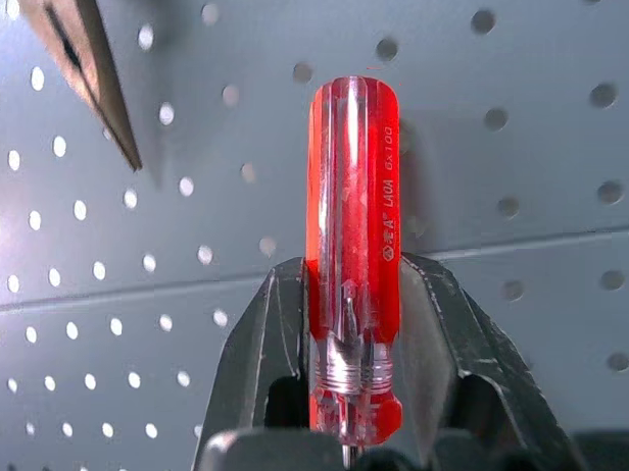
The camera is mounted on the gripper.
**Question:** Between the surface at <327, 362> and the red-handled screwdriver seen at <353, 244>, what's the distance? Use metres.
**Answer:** Roughly 0.03 m.

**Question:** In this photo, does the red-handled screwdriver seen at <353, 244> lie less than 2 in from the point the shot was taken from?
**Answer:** no

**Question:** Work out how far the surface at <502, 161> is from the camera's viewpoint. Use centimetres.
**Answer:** About 11 cm.

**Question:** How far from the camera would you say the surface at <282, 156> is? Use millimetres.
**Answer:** Roughly 127 mm from the viewpoint.

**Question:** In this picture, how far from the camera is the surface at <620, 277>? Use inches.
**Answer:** The camera is 5 in from the surface at <620, 277>.

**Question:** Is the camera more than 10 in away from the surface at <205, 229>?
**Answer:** no

